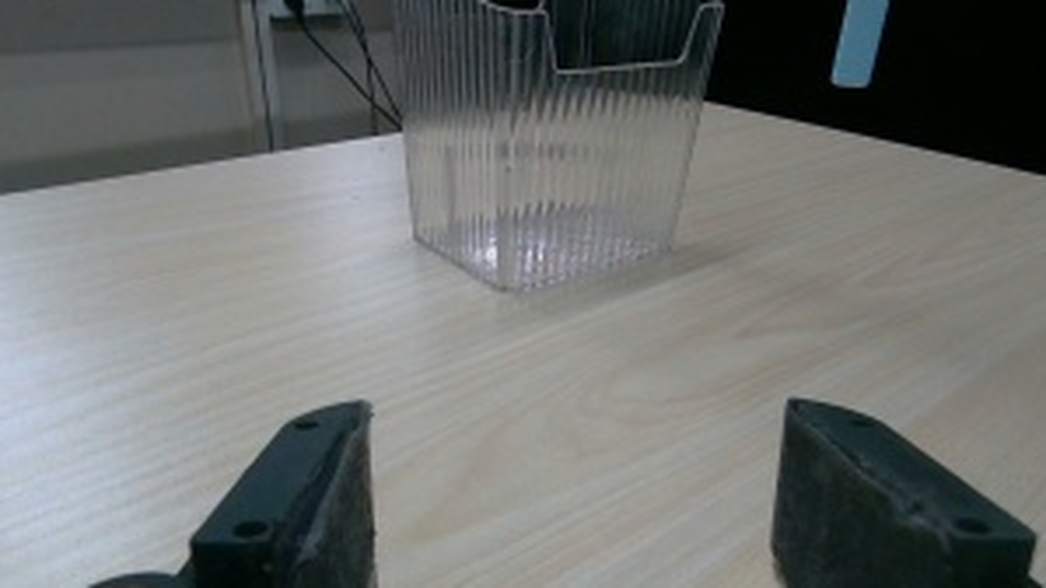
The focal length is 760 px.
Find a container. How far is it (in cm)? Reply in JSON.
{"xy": [529, 162], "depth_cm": 28.5}
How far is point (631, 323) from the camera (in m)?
0.29
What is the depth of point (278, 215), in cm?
38.3
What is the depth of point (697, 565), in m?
0.18
